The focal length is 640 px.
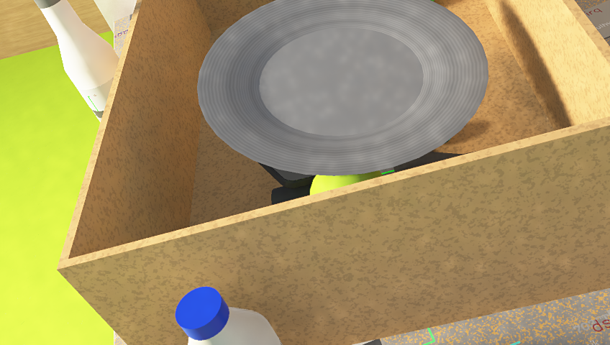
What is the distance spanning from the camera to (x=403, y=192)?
0.408 meters

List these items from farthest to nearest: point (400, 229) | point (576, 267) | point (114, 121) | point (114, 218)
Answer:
point (114, 121)
point (114, 218)
point (576, 267)
point (400, 229)

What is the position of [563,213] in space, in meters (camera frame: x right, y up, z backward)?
(0.174, -0.027, -0.429)

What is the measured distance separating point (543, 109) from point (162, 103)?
1.321 feet

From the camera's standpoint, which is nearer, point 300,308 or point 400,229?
point 400,229

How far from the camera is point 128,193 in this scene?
563 mm

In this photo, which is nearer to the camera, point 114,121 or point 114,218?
point 114,218

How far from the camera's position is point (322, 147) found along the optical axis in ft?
1.734

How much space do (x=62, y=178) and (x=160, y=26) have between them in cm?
196.4

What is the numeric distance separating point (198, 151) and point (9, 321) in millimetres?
1605

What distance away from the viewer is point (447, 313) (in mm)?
502

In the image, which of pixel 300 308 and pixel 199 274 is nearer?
pixel 199 274

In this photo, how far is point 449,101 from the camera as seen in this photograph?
0.547 meters

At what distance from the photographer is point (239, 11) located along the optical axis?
966mm

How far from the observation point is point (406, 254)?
45.0 centimetres

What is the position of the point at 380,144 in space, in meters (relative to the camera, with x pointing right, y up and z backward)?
(0.062, 0.023, -0.523)

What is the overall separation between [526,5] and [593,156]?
248 millimetres

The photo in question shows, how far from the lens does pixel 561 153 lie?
1.288ft

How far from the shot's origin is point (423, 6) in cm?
63.6

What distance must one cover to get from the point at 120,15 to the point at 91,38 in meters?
0.444

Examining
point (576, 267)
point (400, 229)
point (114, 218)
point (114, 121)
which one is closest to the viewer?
point (400, 229)

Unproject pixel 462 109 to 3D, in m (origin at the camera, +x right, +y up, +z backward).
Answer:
(0.132, 0.053, -0.535)

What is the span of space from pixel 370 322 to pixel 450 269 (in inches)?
3.26
